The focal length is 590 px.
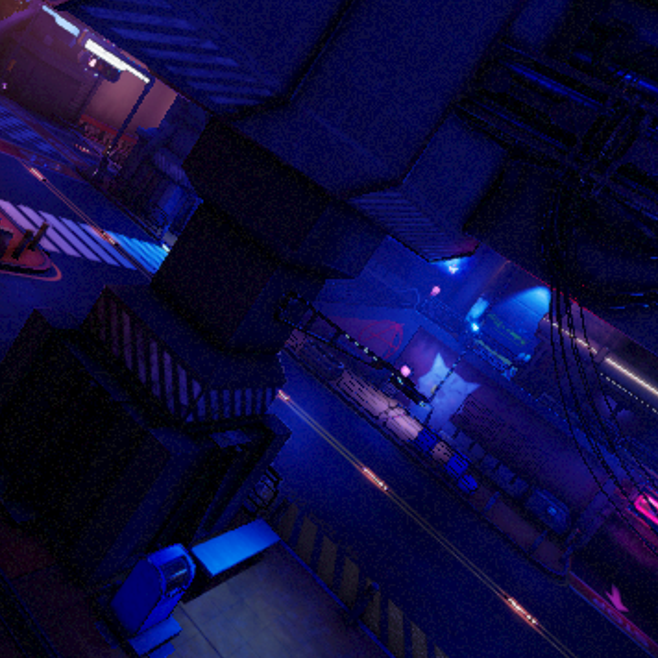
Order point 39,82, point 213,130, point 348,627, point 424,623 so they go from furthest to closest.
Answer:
point 39,82 → point 424,623 → point 348,627 → point 213,130

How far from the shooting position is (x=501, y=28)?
8133 millimetres

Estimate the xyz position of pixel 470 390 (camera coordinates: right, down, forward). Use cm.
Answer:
(765, 322, 3187)

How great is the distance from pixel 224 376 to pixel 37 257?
43.4 ft

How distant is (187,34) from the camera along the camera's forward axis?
6.37 meters

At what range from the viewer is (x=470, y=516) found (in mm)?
24478

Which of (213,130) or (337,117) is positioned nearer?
(337,117)

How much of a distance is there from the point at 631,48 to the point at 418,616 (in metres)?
13.8

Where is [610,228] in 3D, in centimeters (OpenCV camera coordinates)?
(514, -186, 1047)

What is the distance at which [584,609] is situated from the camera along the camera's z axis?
23.1m

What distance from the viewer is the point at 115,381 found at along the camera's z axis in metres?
10.6

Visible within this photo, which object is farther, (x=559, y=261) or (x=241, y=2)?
(x=559, y=261)

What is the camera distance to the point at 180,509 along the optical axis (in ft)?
36.4

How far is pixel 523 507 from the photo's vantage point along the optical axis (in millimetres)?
29758

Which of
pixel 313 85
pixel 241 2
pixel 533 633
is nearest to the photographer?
pixel 241 2

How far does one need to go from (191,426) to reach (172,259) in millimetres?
3087

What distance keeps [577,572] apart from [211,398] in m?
22.8

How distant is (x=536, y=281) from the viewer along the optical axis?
48998mm

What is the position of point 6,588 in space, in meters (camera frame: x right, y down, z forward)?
(-3.90, 3.12, 7.58)

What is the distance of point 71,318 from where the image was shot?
11.4 metres

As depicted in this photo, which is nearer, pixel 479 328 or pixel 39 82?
pixel 479 328

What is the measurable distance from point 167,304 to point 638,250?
8.59 metres

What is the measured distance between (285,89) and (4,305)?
12459 mm
